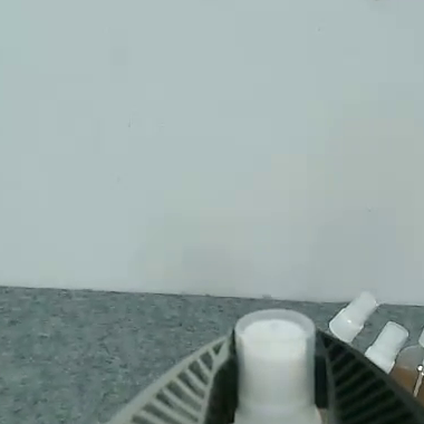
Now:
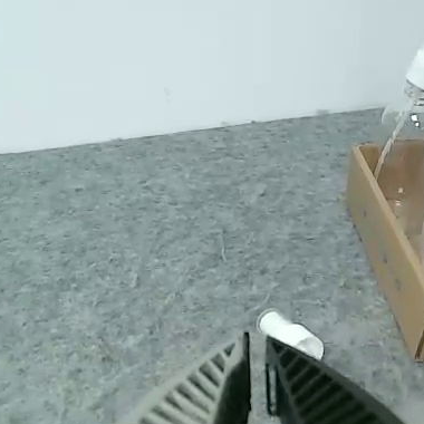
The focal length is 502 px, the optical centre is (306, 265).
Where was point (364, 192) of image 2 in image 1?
hidden
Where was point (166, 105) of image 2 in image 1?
[138, 266]
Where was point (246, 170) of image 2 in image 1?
[192, 342]
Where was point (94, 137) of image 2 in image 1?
[66, 281]
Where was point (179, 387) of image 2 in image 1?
on the gripper
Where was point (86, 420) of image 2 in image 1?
out of view
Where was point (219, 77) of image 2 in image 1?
[188, 254]
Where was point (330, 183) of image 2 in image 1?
hidden
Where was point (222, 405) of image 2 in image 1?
on the gripper
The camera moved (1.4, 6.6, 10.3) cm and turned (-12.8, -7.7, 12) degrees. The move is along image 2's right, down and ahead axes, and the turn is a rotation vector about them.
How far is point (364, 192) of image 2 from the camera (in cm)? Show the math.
Match in image 1: hidden, so can't triangulate
Depth by eye ≈ 38.7 cm
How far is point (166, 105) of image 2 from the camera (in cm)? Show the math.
Match in image 1: (138, 266)
Lens distortion: small
Without the rotation = (138, 266) rotated by (12.8, 7.7, -12) degrees = (200, 182)
Shift in y = 182 - 105 = 77 px
Pixels from centre = 182 - 265 = -83 px
Depth = (focal length × move down - pixels from centre × move ahead) / shift = (502 × 6.6 - (-83) × 10.3) / 77 = (3313.2 - (-854.9)) / 77 = 4168.1 / 77 = 54.1 cm
